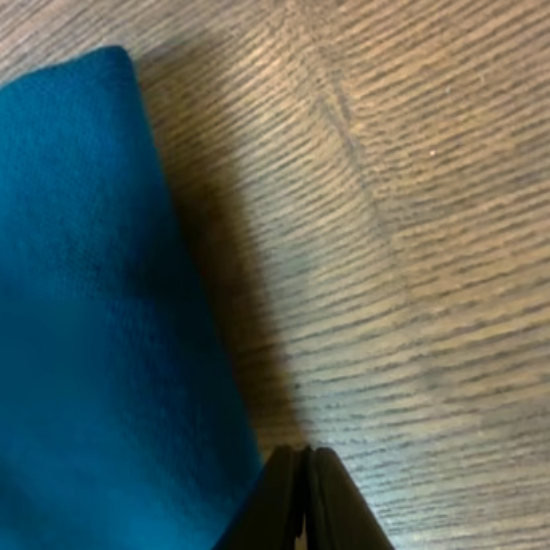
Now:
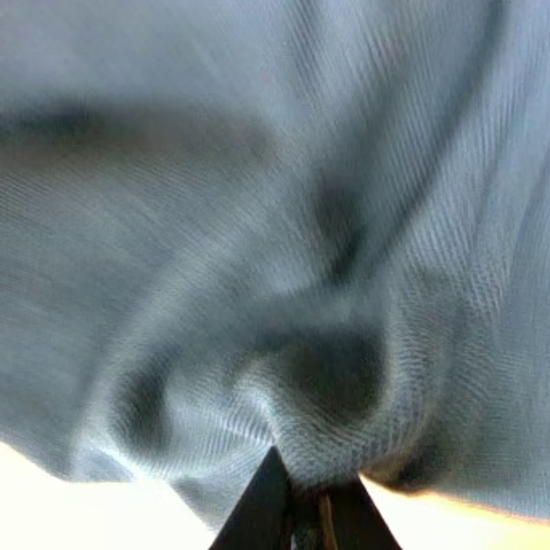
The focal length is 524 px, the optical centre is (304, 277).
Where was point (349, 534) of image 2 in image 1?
on the gripper
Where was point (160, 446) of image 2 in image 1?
out of view
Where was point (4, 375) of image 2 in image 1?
out of view
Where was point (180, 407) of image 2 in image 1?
out of view
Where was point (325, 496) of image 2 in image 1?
on the gripper
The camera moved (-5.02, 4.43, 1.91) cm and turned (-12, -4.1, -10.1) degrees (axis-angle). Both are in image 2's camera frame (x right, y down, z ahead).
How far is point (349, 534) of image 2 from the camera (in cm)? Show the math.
Same point in image 1: it moves with the camera, so can't triangulate
Depth ≈ 6.1 cm
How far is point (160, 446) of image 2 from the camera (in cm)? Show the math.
Same point in image 1: out of view, so can't triangulate
Depth ≈ 14.1 cm
